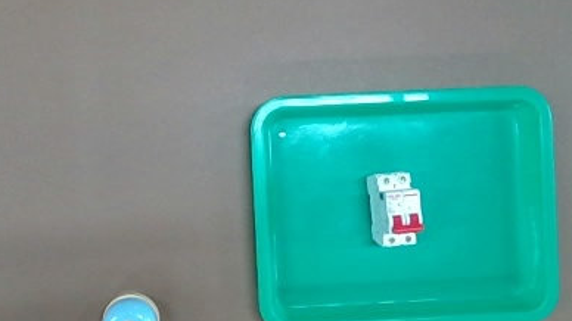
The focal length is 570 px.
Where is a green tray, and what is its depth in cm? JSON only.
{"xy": [472, 145], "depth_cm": 65.2}
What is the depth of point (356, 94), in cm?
62.9
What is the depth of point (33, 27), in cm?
65.2
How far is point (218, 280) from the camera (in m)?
0.654
